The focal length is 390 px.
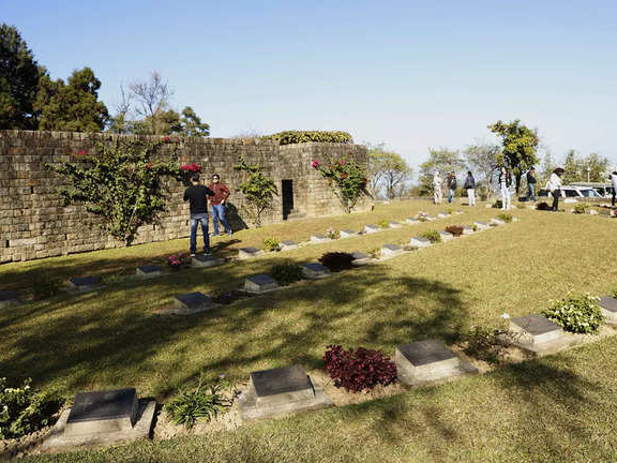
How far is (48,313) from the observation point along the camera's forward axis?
6.96 m

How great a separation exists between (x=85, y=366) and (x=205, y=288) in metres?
3.43

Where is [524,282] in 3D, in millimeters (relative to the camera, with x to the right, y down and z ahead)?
(4344, 1023, 7890)

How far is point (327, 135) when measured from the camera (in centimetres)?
2206

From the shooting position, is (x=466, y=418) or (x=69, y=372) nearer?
(x=466, y=418)

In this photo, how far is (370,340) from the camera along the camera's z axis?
5.58m

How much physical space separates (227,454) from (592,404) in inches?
137

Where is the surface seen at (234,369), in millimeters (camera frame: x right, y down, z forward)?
(-909, 1682, 4814)

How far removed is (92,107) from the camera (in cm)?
3646

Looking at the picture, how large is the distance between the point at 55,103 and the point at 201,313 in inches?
1513

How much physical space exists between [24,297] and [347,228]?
10.9m

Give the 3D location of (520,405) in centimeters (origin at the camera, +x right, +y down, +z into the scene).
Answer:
(206, 170, 382)

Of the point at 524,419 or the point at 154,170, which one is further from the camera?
the point at 154,170

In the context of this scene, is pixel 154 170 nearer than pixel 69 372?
No

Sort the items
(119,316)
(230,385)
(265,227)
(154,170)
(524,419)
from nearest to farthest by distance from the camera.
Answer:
1. (524,419)
2. (230,385)
3. (119,316)
4. (154,170)
5. (265,227)

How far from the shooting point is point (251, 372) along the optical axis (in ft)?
14.6

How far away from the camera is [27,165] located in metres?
11.9

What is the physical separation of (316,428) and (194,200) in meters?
9.17

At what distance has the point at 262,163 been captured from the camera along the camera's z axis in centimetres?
1823

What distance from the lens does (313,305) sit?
6953 mm

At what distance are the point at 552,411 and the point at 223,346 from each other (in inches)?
154

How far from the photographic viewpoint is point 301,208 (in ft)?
69.5

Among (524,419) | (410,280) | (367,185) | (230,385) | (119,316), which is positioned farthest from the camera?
(367,185)
